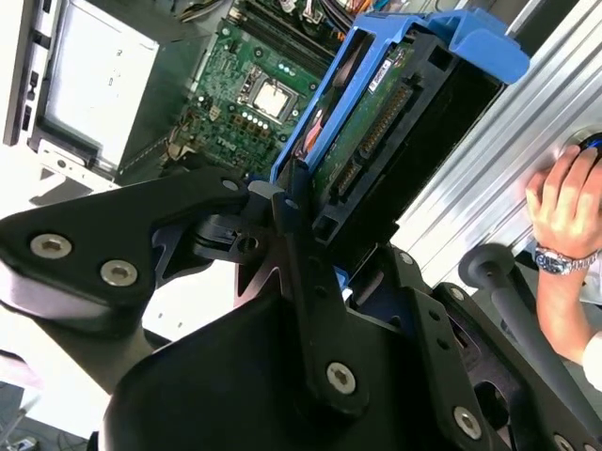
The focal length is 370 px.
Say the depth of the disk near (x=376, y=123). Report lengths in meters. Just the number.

0.112

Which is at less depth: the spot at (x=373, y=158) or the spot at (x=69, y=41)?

spot at (x=373, y=158)

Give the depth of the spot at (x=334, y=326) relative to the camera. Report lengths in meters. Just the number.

0.077

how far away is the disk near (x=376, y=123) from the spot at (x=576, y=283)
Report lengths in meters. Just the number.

0.607

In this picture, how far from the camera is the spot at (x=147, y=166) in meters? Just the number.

0.435

